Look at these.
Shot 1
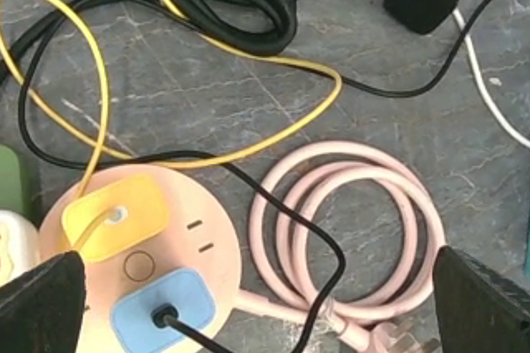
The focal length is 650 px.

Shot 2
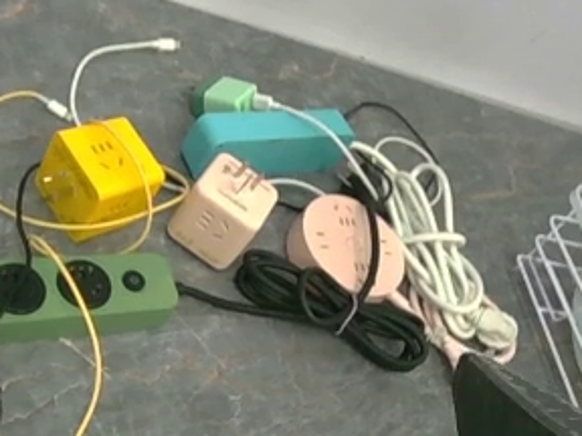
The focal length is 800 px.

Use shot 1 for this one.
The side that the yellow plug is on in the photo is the left.
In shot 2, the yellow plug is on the left.
